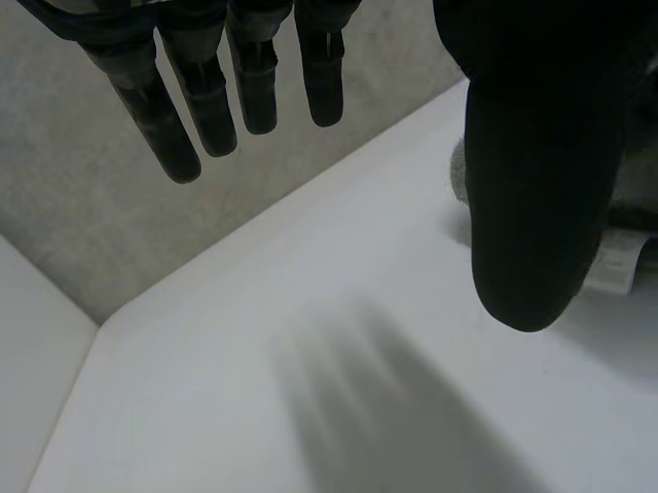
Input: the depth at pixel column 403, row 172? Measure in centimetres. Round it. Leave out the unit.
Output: 51
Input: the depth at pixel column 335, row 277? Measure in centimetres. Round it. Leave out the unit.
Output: 38
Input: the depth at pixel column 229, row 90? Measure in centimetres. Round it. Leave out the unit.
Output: 64
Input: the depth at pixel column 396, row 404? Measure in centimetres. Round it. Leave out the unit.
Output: 23
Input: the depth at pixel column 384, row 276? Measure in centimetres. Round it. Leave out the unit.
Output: 34
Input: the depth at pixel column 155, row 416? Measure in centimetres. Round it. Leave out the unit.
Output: 35
